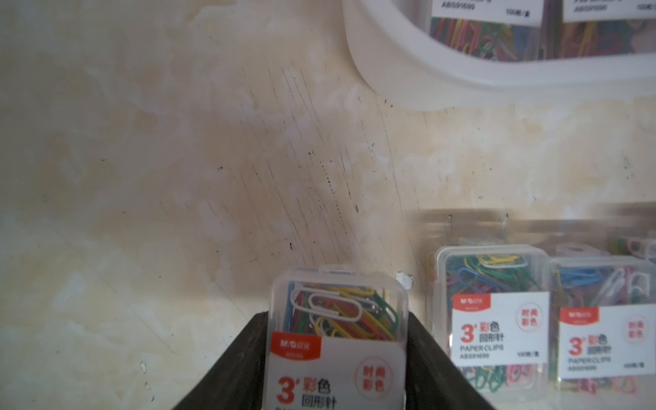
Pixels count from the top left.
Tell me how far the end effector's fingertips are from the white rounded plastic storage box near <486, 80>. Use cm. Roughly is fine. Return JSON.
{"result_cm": 10}
